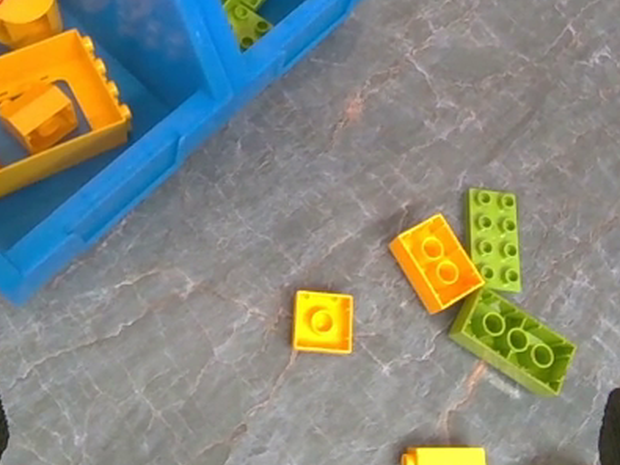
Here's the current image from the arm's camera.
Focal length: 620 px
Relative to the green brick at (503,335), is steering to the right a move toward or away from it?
Toward
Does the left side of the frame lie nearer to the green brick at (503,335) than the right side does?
No
